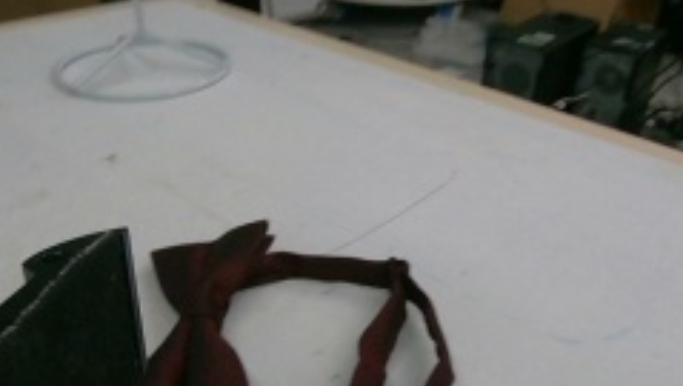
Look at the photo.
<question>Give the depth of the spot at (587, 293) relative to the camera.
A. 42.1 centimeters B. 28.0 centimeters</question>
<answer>B.</answer>
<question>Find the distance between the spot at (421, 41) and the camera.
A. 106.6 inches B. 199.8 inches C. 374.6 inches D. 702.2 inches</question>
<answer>A.</answer>
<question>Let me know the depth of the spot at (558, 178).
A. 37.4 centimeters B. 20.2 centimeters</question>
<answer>A.</answer>
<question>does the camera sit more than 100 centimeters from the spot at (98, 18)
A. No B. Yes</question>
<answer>A.</answer>
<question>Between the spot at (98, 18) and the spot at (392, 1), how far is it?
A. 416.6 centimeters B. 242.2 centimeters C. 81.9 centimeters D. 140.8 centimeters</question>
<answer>B.</answer>
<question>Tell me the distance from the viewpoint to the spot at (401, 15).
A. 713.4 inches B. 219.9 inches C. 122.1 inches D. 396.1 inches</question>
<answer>C.</answer>
